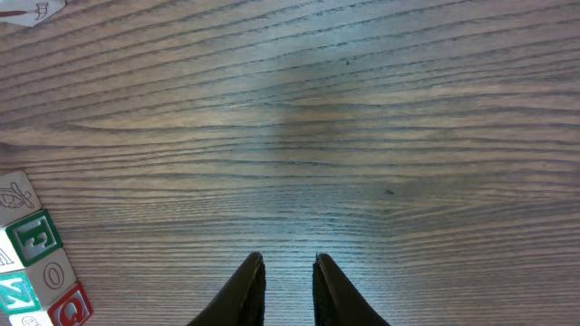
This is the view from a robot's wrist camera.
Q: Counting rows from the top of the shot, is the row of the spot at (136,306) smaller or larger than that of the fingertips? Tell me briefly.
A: The row number is larger for the spot at (136,306).
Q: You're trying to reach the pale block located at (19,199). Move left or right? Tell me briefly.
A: Left, I think.
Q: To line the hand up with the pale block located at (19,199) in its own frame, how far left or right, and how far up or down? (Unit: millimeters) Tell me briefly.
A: Move 182 millimetres left and 34 millimetres down.
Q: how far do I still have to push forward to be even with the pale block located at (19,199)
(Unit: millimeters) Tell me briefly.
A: 95 millimetres or so.
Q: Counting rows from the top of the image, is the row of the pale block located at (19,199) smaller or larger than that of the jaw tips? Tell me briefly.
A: The row number is smaller for the pale block located at (19,199).
